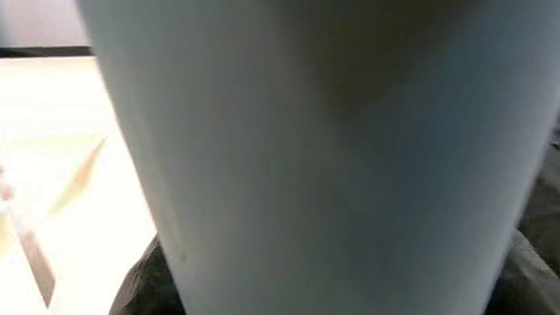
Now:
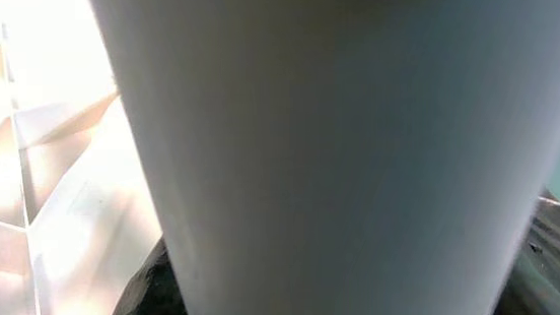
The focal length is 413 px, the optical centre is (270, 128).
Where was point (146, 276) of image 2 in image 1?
on the gripper
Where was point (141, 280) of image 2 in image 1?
on the gripper
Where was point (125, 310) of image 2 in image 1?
on the gripper
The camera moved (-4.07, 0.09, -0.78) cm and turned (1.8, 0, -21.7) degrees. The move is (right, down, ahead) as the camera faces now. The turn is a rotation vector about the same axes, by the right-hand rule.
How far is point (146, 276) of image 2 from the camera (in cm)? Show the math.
In image 1: it moves with the camera, so can't triangulate
Estimated depth ≈ 6.5 cm
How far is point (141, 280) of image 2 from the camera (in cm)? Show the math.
In image 1: it moves with the camera, so can't triangulate
Estimated depth ≈ 6.5 cm
